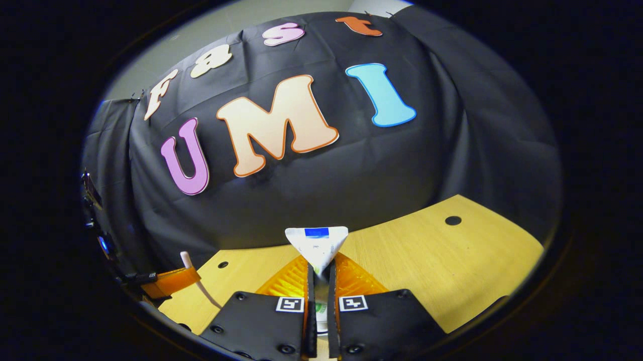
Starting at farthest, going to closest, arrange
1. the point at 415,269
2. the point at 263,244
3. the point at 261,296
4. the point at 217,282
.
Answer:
the point at 263,244 > the point at 217,282 > the point at 415,269 > the point at 261,296

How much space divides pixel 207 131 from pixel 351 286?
61.8 cm

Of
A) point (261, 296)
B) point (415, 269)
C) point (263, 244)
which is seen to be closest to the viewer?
point (261, 296)

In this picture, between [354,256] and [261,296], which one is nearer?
[261,296]

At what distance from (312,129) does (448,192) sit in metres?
0.591

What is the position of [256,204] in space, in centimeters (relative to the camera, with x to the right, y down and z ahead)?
(-22.6, 7.7, 52.3)

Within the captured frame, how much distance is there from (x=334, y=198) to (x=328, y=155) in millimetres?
154

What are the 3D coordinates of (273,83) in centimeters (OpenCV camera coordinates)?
(-15.8, -37.7, 41.2)

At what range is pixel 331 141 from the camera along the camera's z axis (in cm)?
46.3

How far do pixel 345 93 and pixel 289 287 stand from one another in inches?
21.16

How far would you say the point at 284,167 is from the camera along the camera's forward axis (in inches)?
19.08

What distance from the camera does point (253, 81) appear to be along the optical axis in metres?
0.407

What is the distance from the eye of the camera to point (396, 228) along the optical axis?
1.529 feet

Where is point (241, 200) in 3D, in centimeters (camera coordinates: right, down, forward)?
(-28.1, 6.3, 51.9)

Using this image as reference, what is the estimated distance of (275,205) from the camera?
0.524 m

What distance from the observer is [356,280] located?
0.287 ft

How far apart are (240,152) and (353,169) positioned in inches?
14.34

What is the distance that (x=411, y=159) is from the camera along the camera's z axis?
1.543ft

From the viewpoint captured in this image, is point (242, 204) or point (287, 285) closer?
point (287, 285)

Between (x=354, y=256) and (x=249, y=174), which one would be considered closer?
(x=354, y=256)

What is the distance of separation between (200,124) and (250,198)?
36.9 cm

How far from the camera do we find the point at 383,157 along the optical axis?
47.1 cm

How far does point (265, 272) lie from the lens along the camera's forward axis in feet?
1.370
